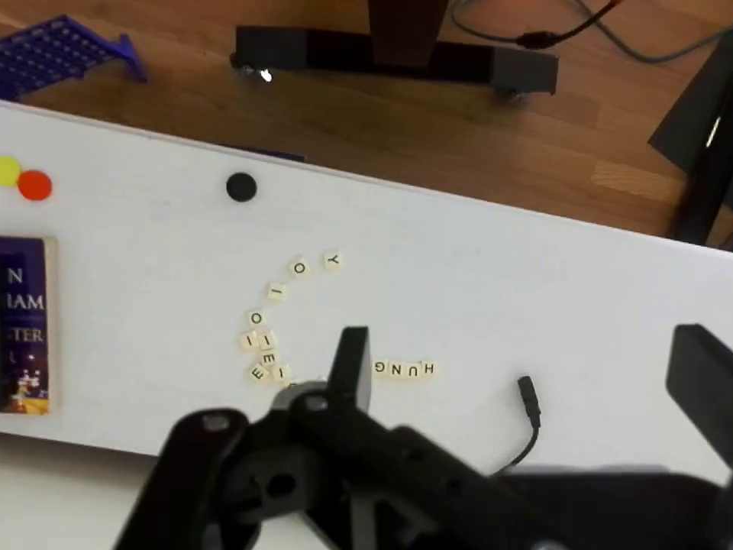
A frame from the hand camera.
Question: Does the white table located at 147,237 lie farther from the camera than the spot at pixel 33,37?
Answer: No

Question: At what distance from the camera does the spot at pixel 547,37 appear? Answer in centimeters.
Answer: 103.7

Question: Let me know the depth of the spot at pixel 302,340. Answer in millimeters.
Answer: 644

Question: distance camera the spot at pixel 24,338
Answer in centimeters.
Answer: 66.0

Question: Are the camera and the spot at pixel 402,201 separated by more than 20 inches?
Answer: Yes

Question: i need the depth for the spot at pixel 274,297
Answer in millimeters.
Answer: 639

